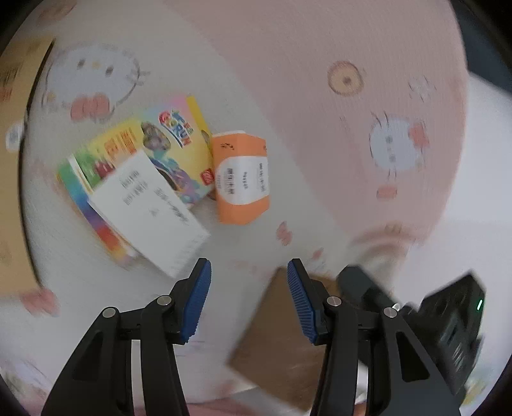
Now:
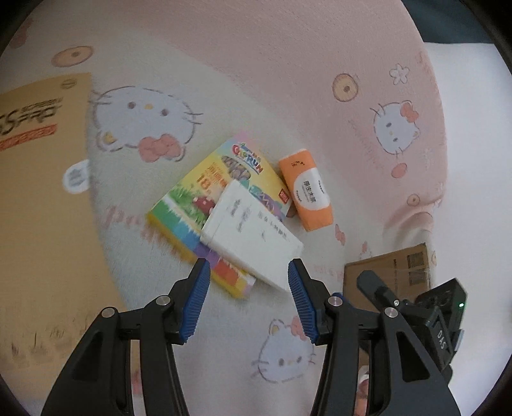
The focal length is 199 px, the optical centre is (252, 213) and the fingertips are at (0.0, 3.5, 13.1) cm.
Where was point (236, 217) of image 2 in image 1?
[128, 188]
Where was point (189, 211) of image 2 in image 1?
[88, 174]
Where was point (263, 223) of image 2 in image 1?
[159, 201]
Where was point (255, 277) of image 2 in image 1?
[136, 250]
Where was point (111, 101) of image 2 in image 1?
[66, 59]
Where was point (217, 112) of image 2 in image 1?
[170, 73]
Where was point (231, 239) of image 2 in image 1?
[115, 209]
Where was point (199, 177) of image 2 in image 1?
[108, 141]
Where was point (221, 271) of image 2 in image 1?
[103, 234]
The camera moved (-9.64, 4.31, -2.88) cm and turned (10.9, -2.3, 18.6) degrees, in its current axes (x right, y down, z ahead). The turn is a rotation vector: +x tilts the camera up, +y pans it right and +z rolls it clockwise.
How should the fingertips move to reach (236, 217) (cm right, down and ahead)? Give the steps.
In image 1: (128, 188)
Lens distortion: too large to triangulate
Depth by eye ≈ 19.9 cm
Right of the camera = (x - centre x) * depth / focal length = (236 - 252) * 19.9 / 199 = -1.6 cm
Down from the camera = (y - centre y) * depth / focal length = (217 - 213) * 19.9 / 199 = 0.4 cm
Offset = (right, down, depth) - fingertips = (-1.6, 0.4, 19.9) - (0.0, 3.5, 13.1) = (-1.6, -3.1, 6.8) cm
Is that point where the fingertips would close? no
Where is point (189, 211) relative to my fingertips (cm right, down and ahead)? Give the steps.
In image 1: (88, 174)
Lens distortion: too large to triangulate
Depth by eye ≈ 17.5 cm
Right of the camera ≈ -5.7 cm
Down from the camera ≈ -0.2 cm
Offset = (right, down, depth) - fingertips = (-5.7, -0.2, 17.5) - (0.0, 3.5, 13.1) = (-5.7, -3.7, 4.4) cm
Is that point where the fingertips would close? no
